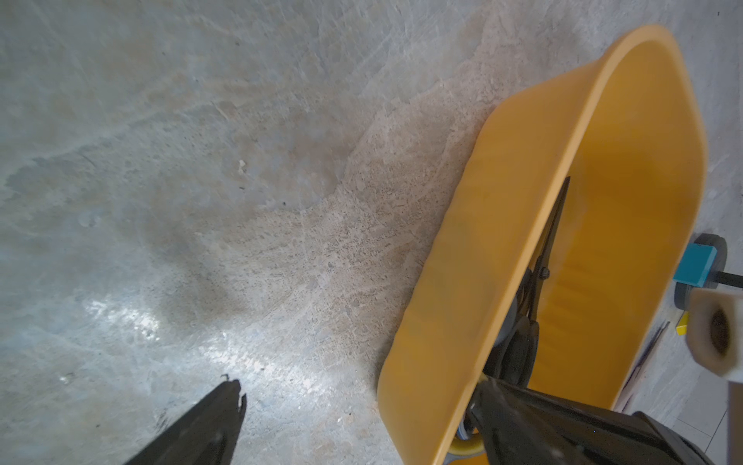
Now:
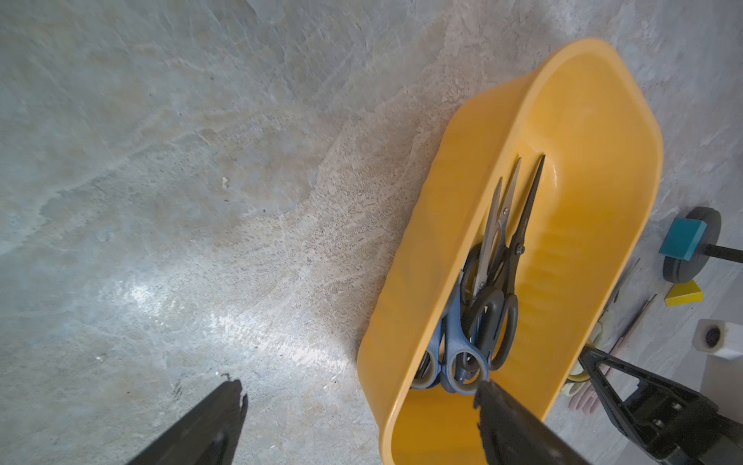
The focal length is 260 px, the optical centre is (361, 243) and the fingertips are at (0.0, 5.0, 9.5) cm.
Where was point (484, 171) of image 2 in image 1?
[550, 162]
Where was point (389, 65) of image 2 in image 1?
[427, 55]
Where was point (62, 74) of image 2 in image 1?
[56, 14]
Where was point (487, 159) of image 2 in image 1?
[552, 149]
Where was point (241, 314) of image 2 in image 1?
[248, 327]
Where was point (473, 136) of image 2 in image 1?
[524, 129]
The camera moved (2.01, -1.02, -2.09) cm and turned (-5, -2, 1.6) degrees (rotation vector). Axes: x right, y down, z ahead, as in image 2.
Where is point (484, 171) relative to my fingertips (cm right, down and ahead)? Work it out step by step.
Same point in image 1: (550, 162)
Lens distortion: small
With the camera's turn undone = (550, 162) rotated by (5, 2, -1.6) degrees = (568, 128)
Disparity in x = 568 - 484 = 84 px
Pixels from centre = 568 - 361 = 207 px
Depth = (focal length × move right - pixels from centre × move ahead) / disparity = (260 × 2.01 - 207 × (-2.09)) / 84 = (522.6 - (-432.63)) / 84 = 955.23 / 84 = 11.4 cm
Right of the camera ≈ 5.4 cm
Down from the camera ≈ -2.9 cm
Offset = (right, down, depth) - fingertips = (5.4, -2.9, 11.4) - (0.0, 5.0, 9.5) = (5.4, -7.9, 1.9) cm
Between the fingers? no
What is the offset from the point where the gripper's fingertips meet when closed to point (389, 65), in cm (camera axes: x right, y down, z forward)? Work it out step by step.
Same point in image 1: (427, 55)
Lens distortion: small
With the camera's turn undone = (427, 55) rotated by (5, 2, -1.6) degrees = (436, 14)
Disparity in y = 14 - 65 = -51 px
Pixels from centre = 14 - 243 = -229 px
Depth = (focal length × move down - pixels from centre × move ahead) / disparity = (260 × (-1.02) - (-229) × (-2.09)) / (-51) = (-265.2 - 478.61) / (-51) = -743.81 / (-51) = 14.6 cm
Right of the camera ≈ 1.6 cm
Down from the camera ≈ -9.4 cm
Offset = (right, down, depth) - fingertips = (1.6, -9.4, 14.6) - (0.0, 5.0, 9.5) = (1.6, -14.4, 5.1) cm
Between the fingers? no
